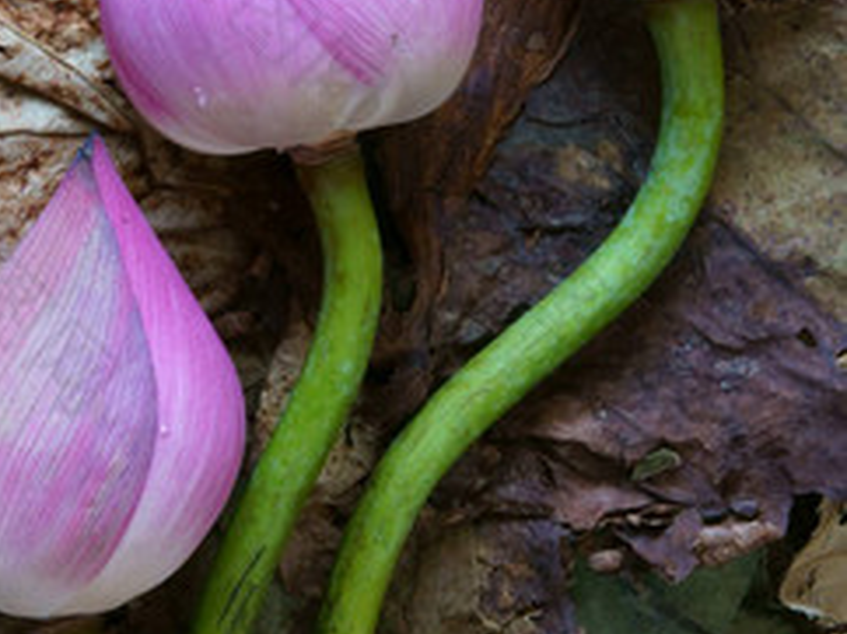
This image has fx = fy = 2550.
- does the lotus flower bud near [68, 415] exceed 0.9 m in distance from the camera
True or false?
- false
- Distance of the pink petal near [180, 411] from the lens? Roughly is fine.
- ~0.50 m
- Can you tell how far the point at [771, 467] is from the camera? Roughly is fine.
- ~0.56 m
- The point at [502, 68] or the point at [43, 527]: which one is farther away from the camera?
- the point at [502, 68]
- Estimate depth: the point at [411, 61]. Roughly is fine.
- ~0.52 m
